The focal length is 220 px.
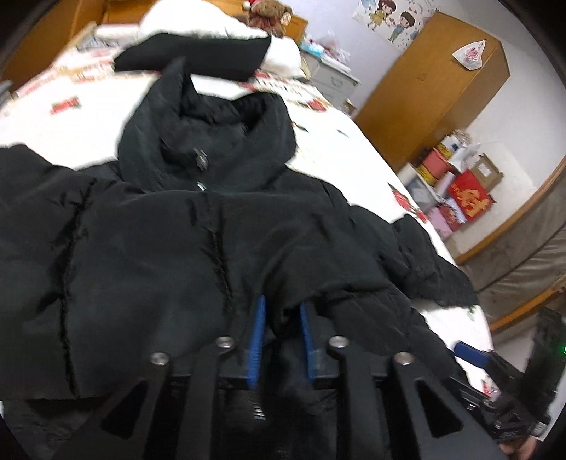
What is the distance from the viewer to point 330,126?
628mm

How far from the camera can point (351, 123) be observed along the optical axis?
2.473ft

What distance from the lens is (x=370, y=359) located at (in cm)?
6.6

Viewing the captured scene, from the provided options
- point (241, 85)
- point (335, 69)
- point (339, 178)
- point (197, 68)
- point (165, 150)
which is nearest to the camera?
point (165, 150)

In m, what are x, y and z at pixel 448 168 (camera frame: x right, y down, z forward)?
(1.509, -0.653, 1.421)

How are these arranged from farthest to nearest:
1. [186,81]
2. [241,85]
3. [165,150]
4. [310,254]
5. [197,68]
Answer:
[241,85], [197,68], [186,81], [165,150], [310,254]

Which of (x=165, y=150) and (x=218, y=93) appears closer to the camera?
(x=165, y=150)

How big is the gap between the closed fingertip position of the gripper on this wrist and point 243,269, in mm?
29

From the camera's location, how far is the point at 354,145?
0.618m

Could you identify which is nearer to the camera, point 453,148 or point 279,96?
point 279,96

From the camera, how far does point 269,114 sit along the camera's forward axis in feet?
0.838

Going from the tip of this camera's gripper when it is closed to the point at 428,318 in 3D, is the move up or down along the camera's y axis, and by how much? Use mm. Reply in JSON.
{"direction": "down", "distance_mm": 86}

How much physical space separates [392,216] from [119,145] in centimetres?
50.0

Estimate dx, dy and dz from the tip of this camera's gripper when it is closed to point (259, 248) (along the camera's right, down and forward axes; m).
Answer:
(-0.013, -0.031, 0.011)

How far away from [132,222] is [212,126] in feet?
0.746

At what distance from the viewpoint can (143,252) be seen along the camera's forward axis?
0.395ft

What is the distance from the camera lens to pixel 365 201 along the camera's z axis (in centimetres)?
41.4

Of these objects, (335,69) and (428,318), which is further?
(335,69)

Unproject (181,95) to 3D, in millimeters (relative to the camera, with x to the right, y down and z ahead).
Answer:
(-159, -238, 268)

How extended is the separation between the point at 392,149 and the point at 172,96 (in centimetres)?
191.8

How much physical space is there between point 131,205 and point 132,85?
504 mm

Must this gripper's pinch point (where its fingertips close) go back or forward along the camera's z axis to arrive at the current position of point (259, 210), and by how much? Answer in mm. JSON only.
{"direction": "forward", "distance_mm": 25}

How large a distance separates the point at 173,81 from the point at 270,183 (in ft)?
0.706

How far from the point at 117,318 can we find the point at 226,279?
7.4 cm

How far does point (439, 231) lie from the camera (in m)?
1.611

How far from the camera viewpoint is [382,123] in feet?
5.438

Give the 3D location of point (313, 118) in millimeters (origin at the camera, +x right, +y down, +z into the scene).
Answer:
(111, -401, 614)
